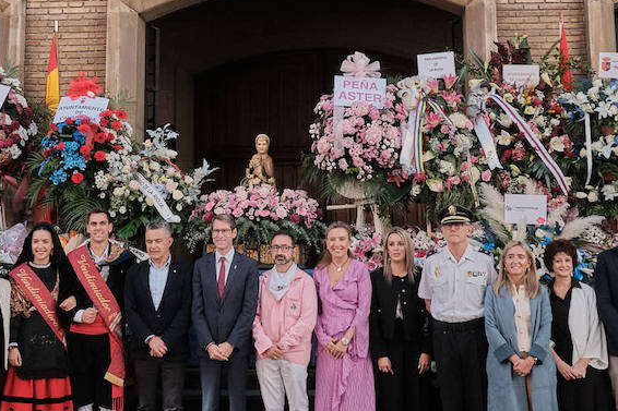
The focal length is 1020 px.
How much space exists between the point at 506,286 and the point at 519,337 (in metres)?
0.35

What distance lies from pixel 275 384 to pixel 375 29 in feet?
25.6

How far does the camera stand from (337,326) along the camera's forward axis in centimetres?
729

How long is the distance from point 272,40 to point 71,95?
5.12 meters

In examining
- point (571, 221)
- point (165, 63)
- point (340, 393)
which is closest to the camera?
point (340, 393)

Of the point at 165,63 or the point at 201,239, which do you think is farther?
the point at 165,63

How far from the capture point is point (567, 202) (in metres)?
9.00

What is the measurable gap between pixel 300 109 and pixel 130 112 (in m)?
4.72

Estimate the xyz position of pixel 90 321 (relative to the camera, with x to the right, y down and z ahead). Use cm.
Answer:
(-154, 81, 728)

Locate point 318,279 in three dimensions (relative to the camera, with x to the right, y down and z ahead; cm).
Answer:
(7, 53, 740)

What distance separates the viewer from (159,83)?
1256cm

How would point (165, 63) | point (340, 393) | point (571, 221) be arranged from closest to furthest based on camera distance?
point (340, 393) → point (571, 221) → point (165, 63)

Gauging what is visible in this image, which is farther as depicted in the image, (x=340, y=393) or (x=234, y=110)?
(x=234, y=110)

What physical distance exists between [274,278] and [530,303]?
1845 millimetres

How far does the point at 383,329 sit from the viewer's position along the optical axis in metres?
7.27

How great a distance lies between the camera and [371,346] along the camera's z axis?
7.30m

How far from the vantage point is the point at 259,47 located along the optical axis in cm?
1434

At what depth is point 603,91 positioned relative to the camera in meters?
9.25

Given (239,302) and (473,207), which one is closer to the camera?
(239,302)

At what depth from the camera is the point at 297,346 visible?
7.17 m

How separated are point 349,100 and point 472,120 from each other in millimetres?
1127

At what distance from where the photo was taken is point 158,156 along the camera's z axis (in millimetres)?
9404

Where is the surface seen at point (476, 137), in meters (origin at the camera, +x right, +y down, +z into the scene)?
(1.50, -0.61, 9.15)
